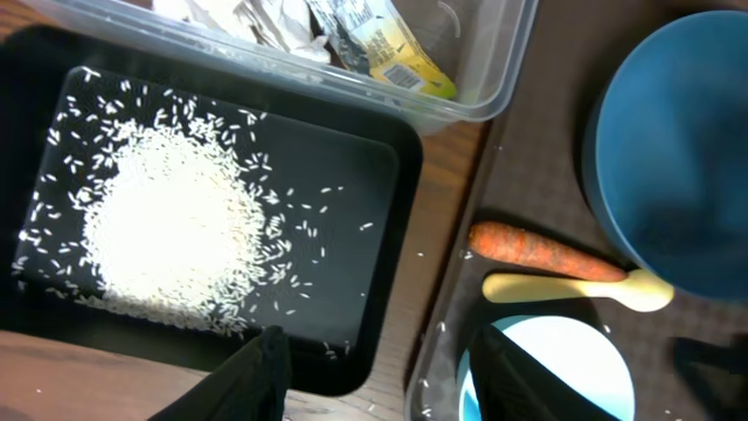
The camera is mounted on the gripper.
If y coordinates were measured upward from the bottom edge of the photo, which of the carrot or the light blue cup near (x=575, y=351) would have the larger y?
the carrot

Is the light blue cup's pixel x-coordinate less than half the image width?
no

